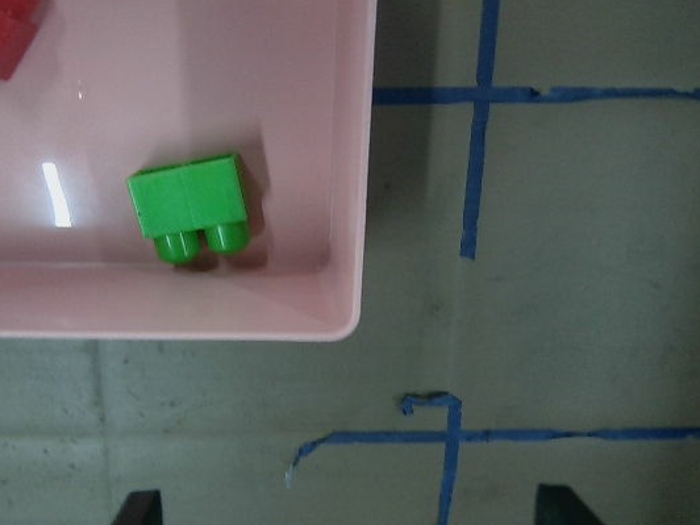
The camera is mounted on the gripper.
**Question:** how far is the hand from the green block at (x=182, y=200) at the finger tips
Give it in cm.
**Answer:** 23.7

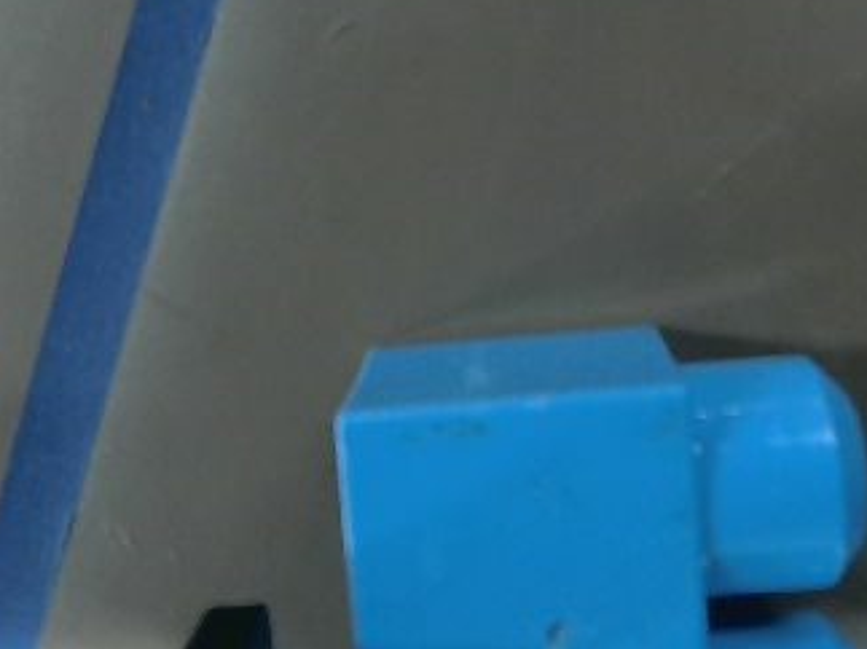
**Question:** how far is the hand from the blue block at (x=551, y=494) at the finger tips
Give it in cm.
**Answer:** 4.1

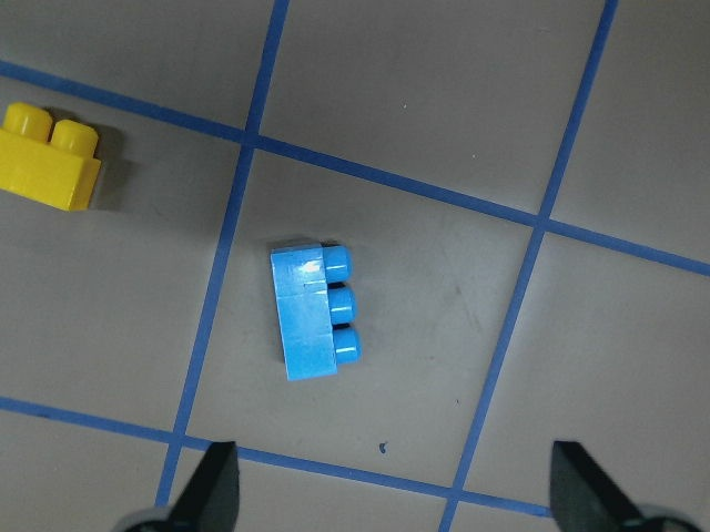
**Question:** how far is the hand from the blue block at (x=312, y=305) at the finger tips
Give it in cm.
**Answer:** 21.9

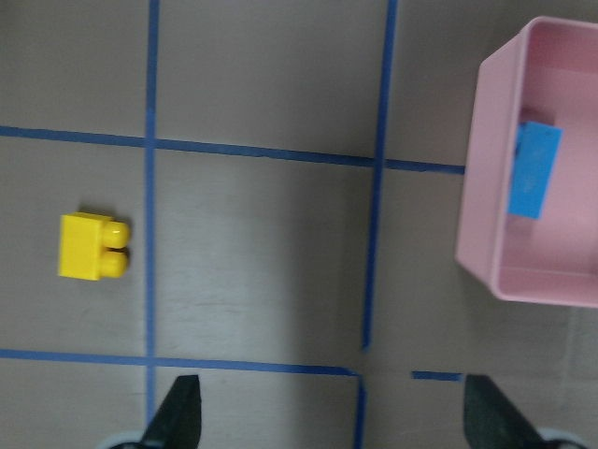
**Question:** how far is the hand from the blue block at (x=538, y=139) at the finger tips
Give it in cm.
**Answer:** 38.1

